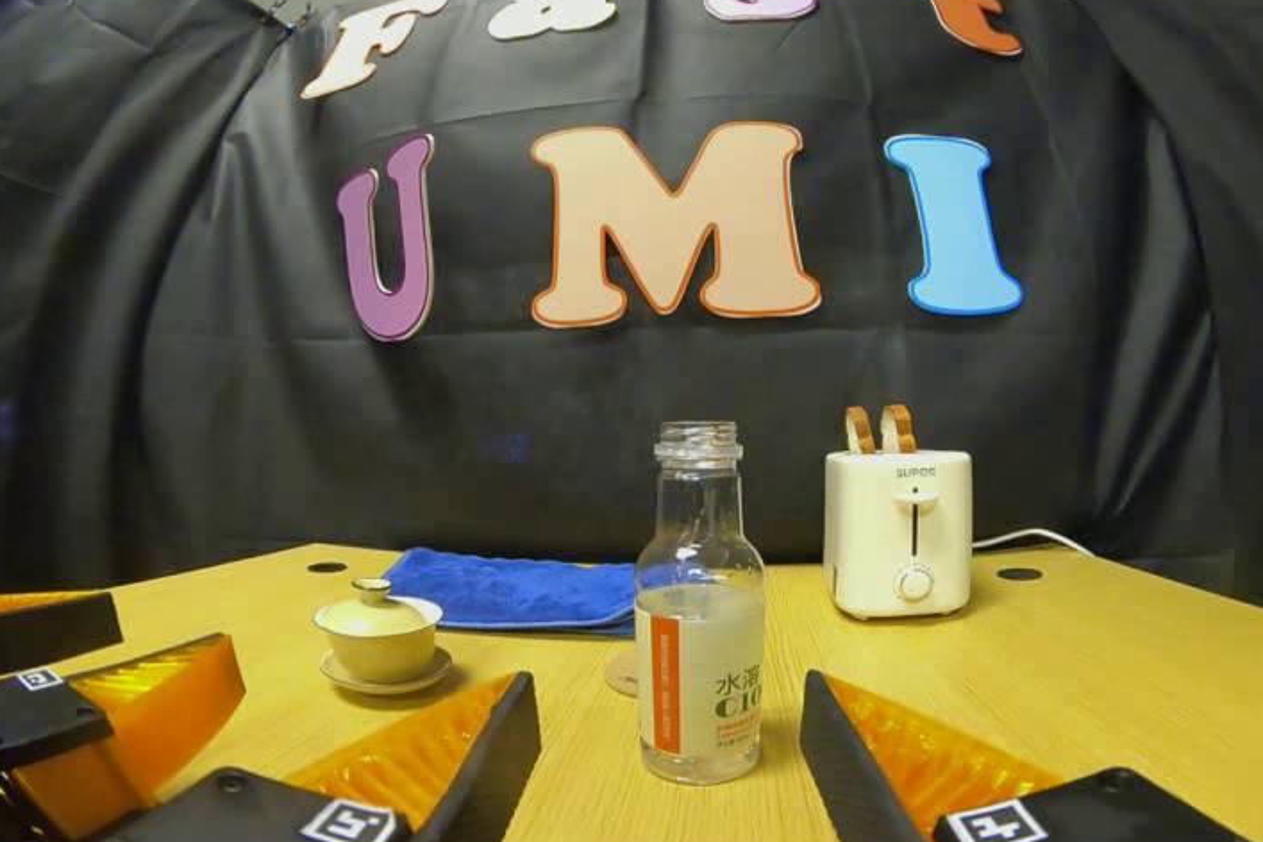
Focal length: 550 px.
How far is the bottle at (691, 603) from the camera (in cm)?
24.7
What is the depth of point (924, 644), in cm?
39.6
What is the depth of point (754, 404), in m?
0.641
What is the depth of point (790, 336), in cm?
62.4
